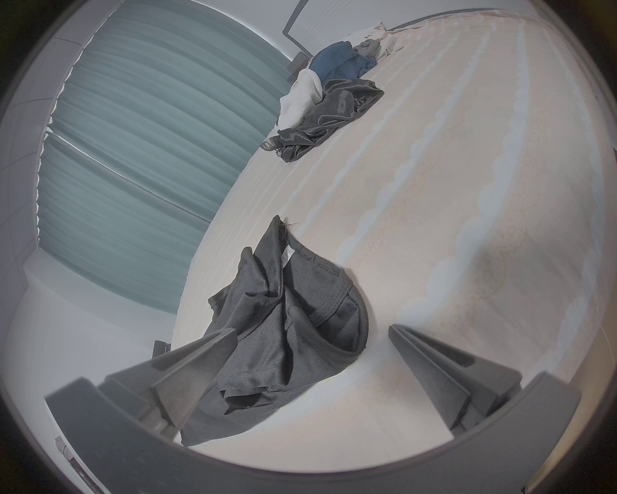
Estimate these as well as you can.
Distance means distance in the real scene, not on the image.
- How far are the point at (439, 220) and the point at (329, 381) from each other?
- 13.0 cm.
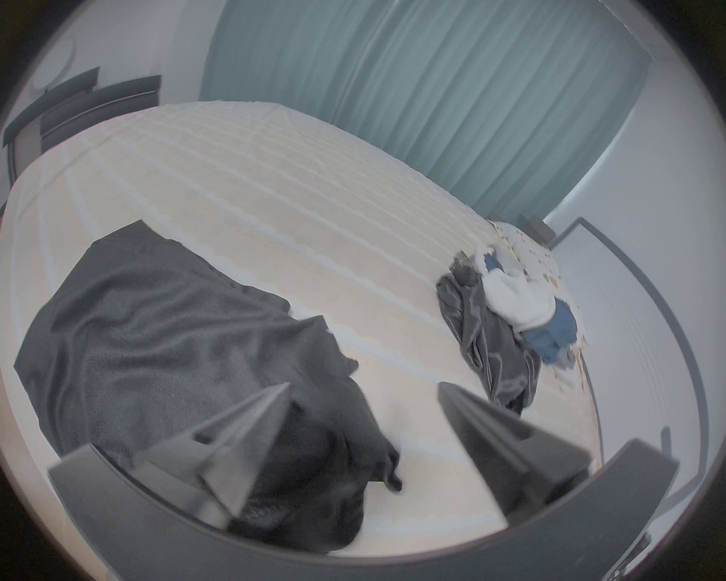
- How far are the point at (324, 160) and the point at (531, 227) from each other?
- 146.7 cm.
